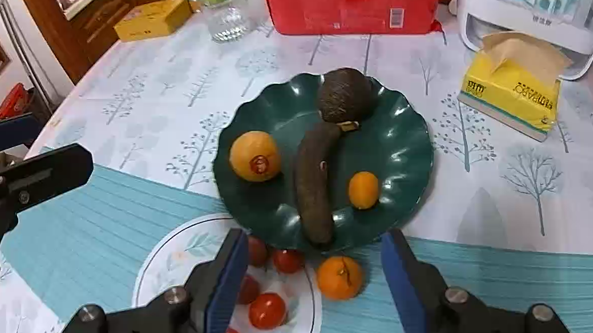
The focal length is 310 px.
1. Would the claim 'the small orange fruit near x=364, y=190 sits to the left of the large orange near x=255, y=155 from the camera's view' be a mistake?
yes
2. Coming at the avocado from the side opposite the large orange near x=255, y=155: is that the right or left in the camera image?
right
